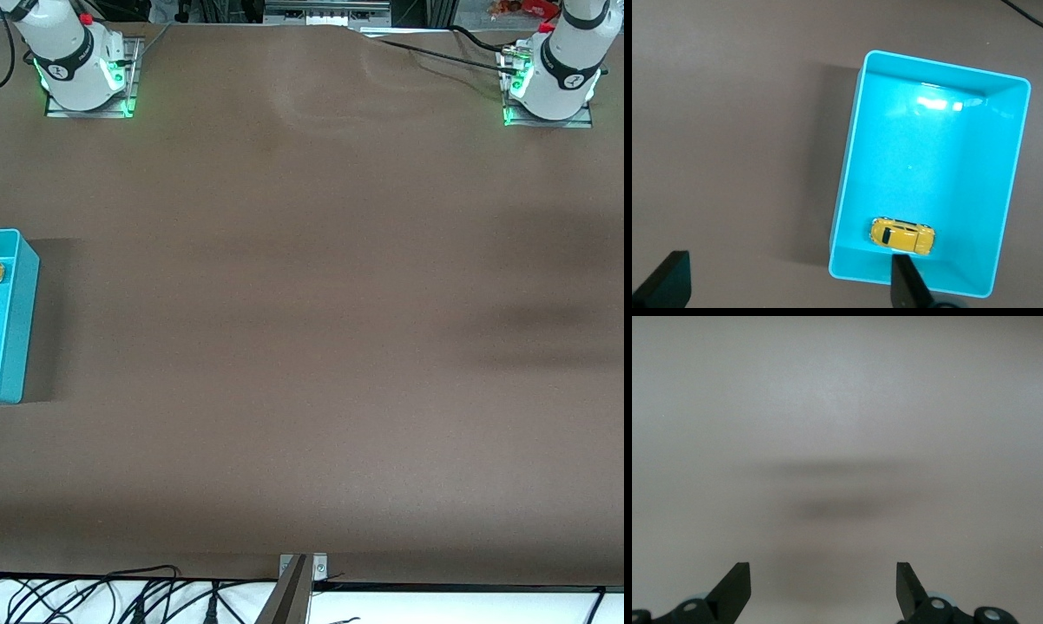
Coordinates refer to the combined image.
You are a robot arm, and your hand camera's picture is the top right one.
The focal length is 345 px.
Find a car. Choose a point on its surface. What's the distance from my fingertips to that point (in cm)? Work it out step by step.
Where the fingertips would meet: pixel (793, 261), depth ≈ 16.4 cm
Car: pixel (903, 235), depth ≈ 55.1 cm
Ahead = object depth - fingertip depth = 55.1 - 16.4 = 38.7 cm
Right of the fingertips ≈ 15.1 cm
Down from the fingertips ≈ 10.0 cm
Straight-line distance = sqrt(ahead^2 + right^2 + down^2) = sqrt(38.7^2 + 15.1^2 + 10.0^2) = 42.7 cm
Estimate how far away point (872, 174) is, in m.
0.571
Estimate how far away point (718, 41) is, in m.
0.551
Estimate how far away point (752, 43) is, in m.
0.554
